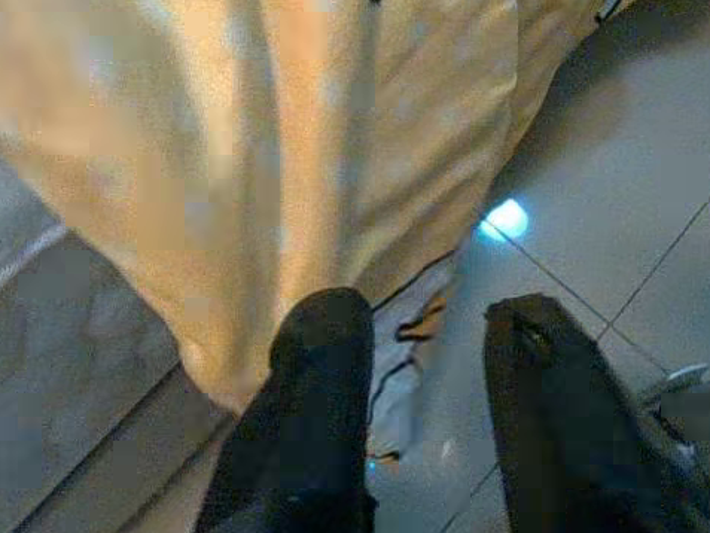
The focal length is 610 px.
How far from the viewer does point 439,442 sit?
63.3cm

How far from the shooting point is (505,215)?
0.698 meters

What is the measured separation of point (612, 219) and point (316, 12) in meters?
0.622

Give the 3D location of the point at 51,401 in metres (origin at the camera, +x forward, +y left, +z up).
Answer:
(0.323, 0.160, -0.071)

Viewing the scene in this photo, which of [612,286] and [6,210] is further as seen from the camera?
[612,286]

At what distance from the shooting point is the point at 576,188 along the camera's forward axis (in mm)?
709

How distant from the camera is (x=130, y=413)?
407 mm

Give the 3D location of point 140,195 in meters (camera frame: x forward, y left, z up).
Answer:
(0.156, 0.054, 0.018)

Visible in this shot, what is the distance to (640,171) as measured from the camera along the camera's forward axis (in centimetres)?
71.3

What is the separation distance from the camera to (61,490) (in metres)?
0.417

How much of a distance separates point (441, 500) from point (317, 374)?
1.939ft

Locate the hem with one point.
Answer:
(399, 365)

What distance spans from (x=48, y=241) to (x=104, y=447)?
0.802 feet

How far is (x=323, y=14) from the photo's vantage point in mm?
162

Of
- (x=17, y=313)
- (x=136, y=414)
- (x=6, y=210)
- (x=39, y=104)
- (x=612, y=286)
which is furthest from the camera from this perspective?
(x=612, y=286)

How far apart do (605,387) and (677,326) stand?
694 millimetres

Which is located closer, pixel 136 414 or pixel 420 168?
pixel 420 168

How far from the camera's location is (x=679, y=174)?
2.340 ft
